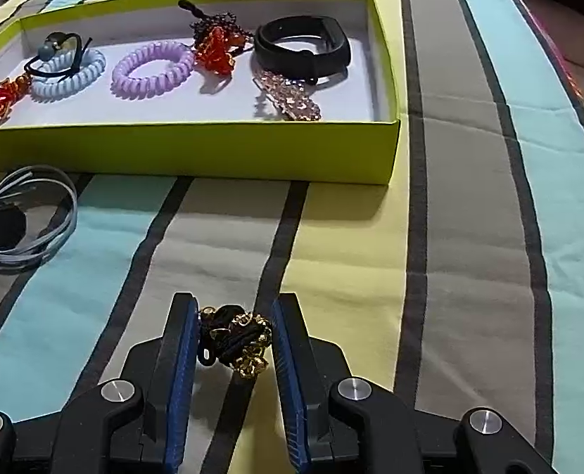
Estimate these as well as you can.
Estimate how far the black-and-gold bead ornament at pixel (237,338) lies from pixel (259,370) in the physical scene.
Looks like 0.013 meters.
What's nearer the camera in this picture, pixel (231,65) or the black-and-gold bead ornament at pixel (237,338)?
Pretty sure it's the black-and-gold bead ornament at pixel (237,338).
Let me know the depth of pixel (226,320).
Roughly 0.130 meters.
What's the distance between pixel (578,280) and pixel (48,433)?
The distance is about 0.181 meters.
Okay, how far behind pixel (259,370) does pixel (383,219) sit?
Looks like 0.046 meters.
What's the z-distance of pixel (578,280) from the camera?
Around 0.147 meters.
